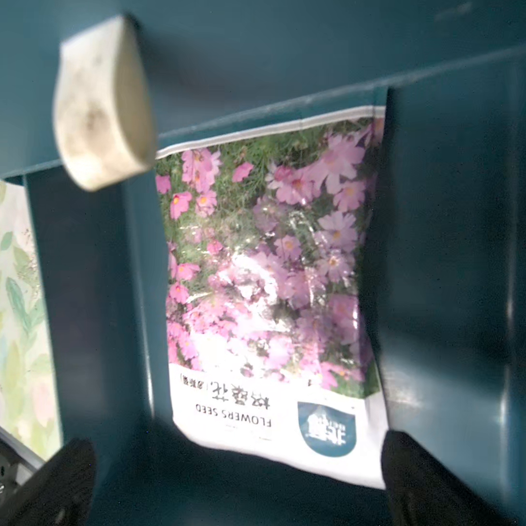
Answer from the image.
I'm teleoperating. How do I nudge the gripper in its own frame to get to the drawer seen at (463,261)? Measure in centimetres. 8.7 cm to the right, then 3.3 cm up, then 4.7 cm forward
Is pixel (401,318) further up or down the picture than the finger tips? Up
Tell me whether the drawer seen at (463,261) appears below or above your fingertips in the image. Above
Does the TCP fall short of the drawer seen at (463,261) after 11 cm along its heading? No
